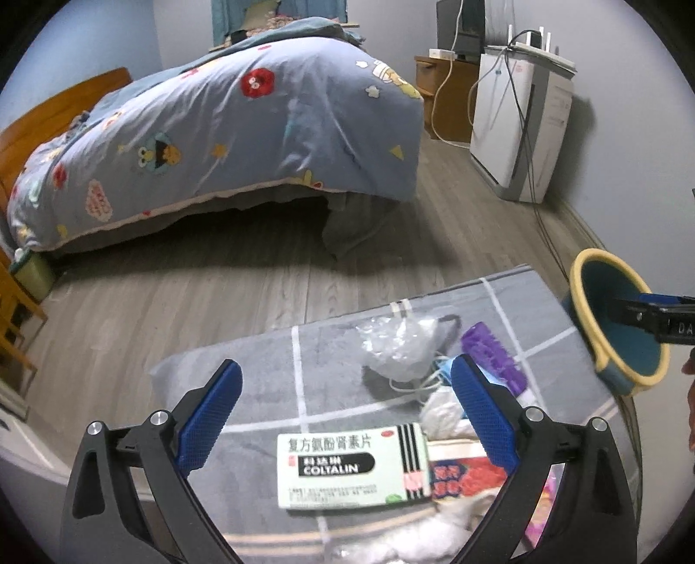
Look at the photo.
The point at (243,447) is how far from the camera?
Maybe 21.1 centimeters.
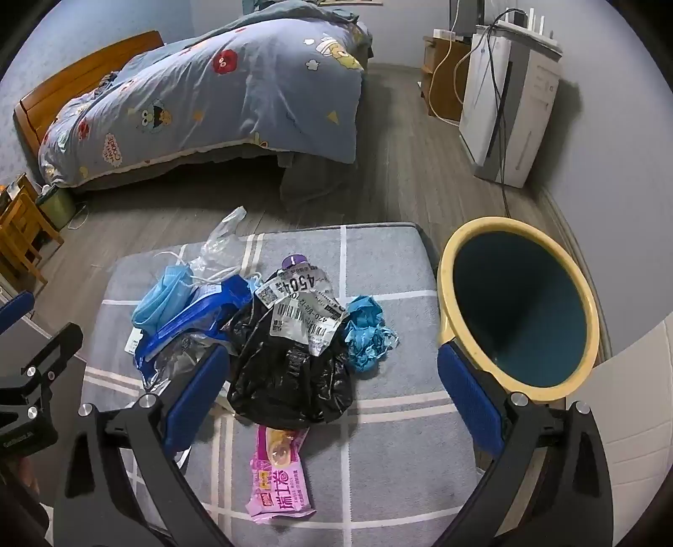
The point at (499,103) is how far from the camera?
Maybe 56.9 centimeters.
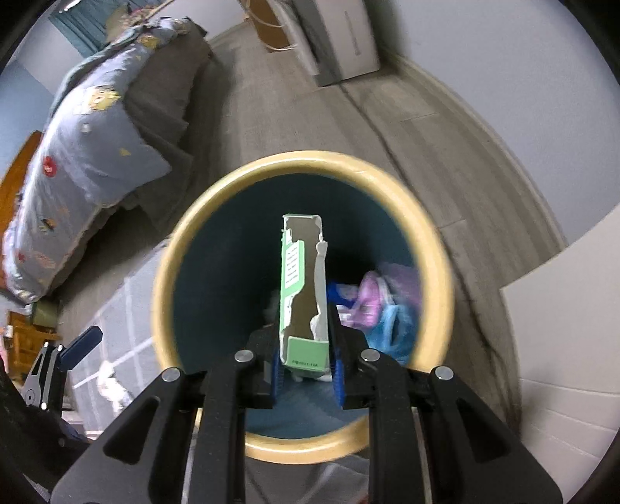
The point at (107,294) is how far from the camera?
Maybe 69.6 centimeters.
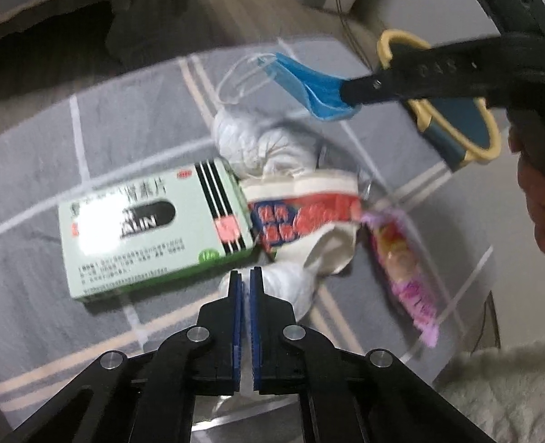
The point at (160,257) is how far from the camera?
Maybe 16.4 centimeters.
